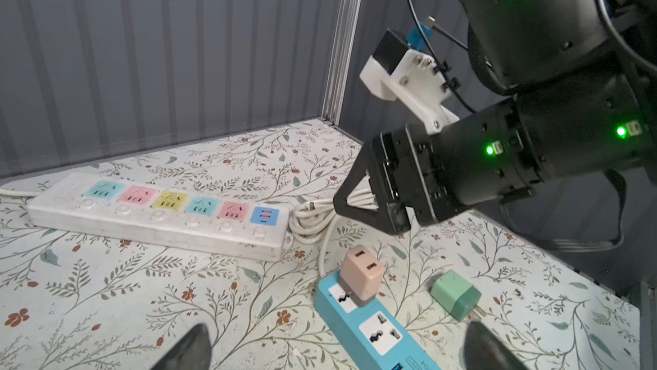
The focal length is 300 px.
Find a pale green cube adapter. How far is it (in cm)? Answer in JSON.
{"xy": [456, 296], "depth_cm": 36.6}
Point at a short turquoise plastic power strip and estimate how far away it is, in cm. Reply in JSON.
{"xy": [391, 359], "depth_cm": 28.4}
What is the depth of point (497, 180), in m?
0.190
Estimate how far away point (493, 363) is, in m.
0.077
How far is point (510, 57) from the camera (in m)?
0.157
